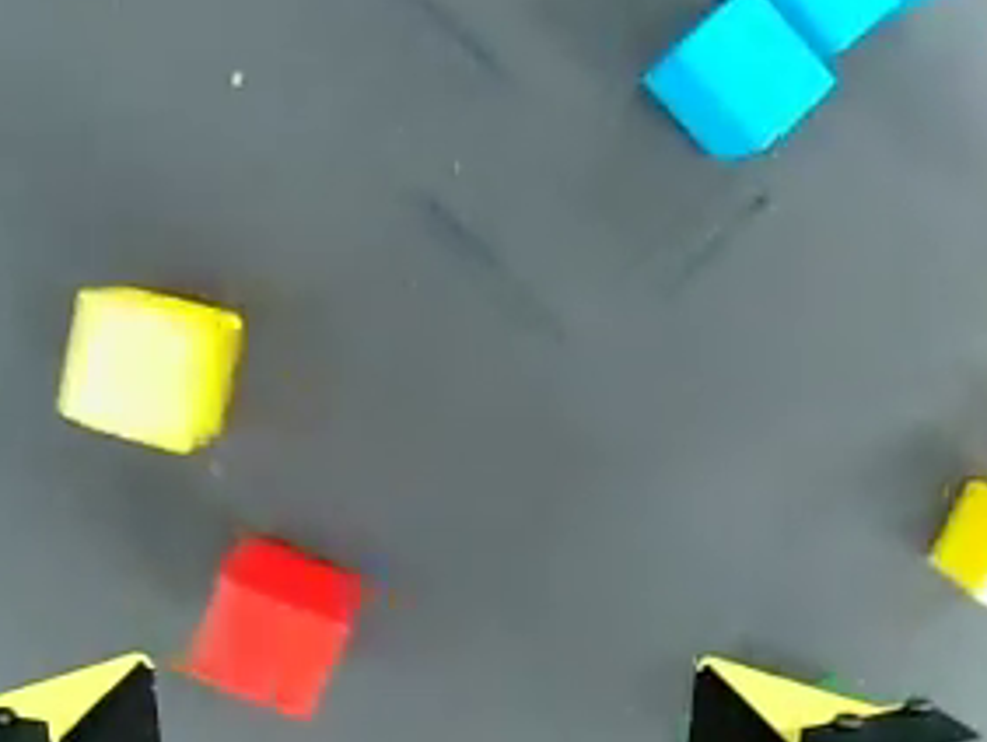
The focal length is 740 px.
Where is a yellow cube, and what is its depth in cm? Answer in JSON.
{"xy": [152, 358], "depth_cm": 15.6}
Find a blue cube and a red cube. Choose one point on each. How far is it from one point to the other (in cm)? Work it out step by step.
Blue cube: pixel (743, 78), depth ≈ 14.5 cm
Red cube: pixel (285, 610), depth ≈ 16.7 cm
Difference across the image ≈ 16.2 cm
Depth difference = 16.7 - 14.5 = 2.2 cm
Total distance = √(difference across the image² + depth difference²) = √(16.2² + 2.2²) = 16.3 cm
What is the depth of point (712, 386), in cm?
18.7
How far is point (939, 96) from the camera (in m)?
0.17
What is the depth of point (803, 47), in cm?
14.3
